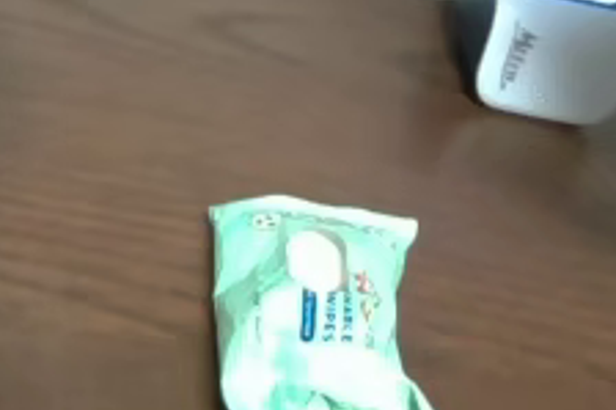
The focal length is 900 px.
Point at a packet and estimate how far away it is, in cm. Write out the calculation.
Position in the image: (309, 260)
Endpoints: (218, 325), (393, 310)
Span in the image = √((393 − 218)² + (325 − 310)²) = 176 px
True span ≈ 6.1 cm
Depth = focal length × true span ÷ span in the image = 900 × 6.1 ÷ 176 = 31.2 cm
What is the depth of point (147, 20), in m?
0.483
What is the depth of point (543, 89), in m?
0.490
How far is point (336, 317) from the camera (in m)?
0.302
